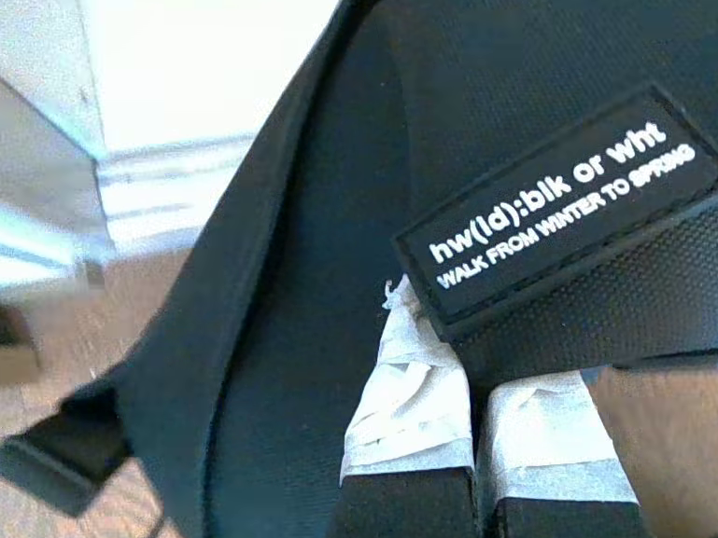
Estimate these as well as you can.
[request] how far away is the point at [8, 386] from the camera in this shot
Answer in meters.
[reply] 0.677 m
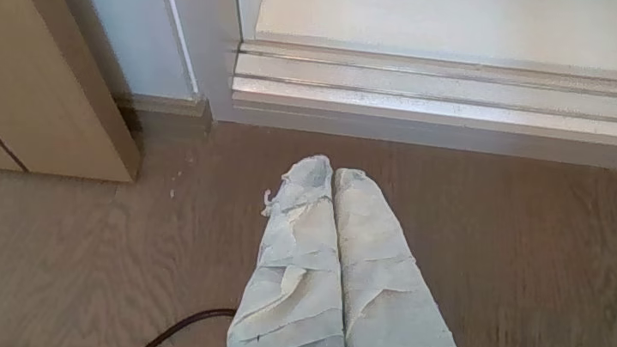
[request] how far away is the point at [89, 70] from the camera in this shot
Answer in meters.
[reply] 0.573 m
